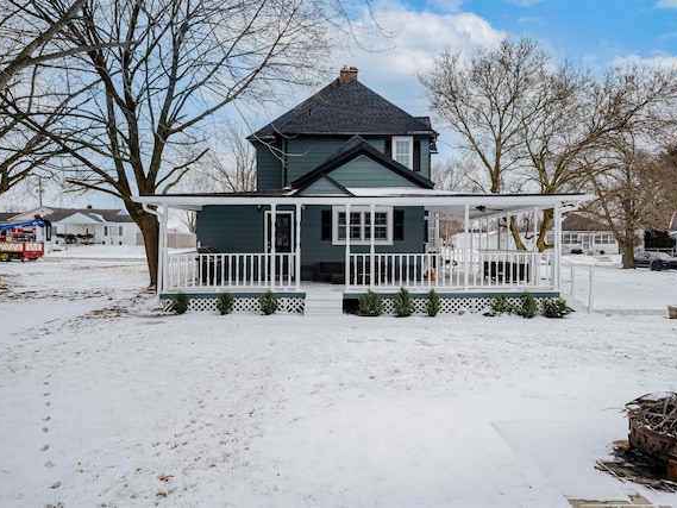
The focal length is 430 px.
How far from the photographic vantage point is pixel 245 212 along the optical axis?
1482 centimetres

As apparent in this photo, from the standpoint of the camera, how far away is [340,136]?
16.3 metres

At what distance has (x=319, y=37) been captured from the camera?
12916mm

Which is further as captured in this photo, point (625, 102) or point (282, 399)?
point (625, 102)

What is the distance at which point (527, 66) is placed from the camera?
21.4 meters

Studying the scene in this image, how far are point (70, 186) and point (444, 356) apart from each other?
17390 millimetres

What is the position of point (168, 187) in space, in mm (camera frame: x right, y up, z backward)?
(-7221, 2828, -18598)

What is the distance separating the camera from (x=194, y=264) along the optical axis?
11712 mm

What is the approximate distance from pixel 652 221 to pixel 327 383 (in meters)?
28.5

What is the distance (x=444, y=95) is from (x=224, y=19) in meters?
15.0

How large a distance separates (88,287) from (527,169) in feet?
70.9

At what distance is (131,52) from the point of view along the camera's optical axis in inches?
545

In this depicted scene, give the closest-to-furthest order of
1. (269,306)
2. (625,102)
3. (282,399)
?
(282,399)
(269,306)
(625,102)

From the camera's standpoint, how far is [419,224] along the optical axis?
14.3 m

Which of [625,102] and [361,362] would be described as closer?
[361,362]

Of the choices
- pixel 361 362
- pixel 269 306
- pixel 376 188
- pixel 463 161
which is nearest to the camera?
pixel 361 362

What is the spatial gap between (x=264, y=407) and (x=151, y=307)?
28.9 feet

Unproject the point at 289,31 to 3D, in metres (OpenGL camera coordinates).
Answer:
(-1.51, 6.90, -13.49)

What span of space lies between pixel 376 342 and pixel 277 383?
2.87 m

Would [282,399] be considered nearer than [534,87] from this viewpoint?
Yes

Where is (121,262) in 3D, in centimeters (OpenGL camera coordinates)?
(-1656, -64, -3359)

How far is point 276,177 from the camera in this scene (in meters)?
17.3

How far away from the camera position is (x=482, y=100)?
22.3m
